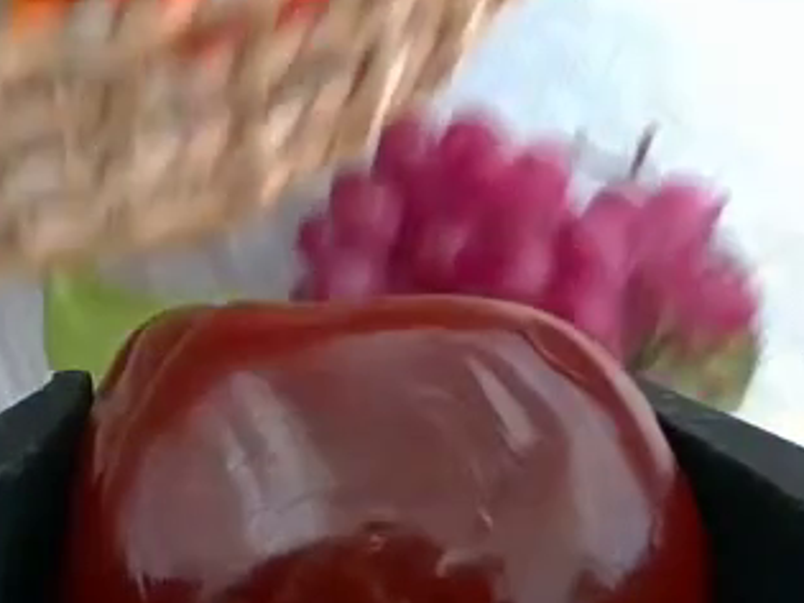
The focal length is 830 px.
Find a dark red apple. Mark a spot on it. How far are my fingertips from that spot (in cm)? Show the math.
Where the fingertips would meet: pixel (363, 404), depth ≈ 10.9 cm
Dark red apple: pixel (379, 502), depth ≈ 6.8 cm
Ahead = object depth − fingertip depth = 6.8 − 10.9 = -4.1 cm
Right of the fingertips ≈ -0.3 cm
Down from the fingertips ≈ 0.1 cm
Distance = √(ahead² + right² + down²) = √((-4.1)² + (-0.3)² + 0.1²) = 4.1 cm
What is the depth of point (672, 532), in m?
0.074
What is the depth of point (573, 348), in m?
0.080
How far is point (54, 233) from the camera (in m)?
0.163
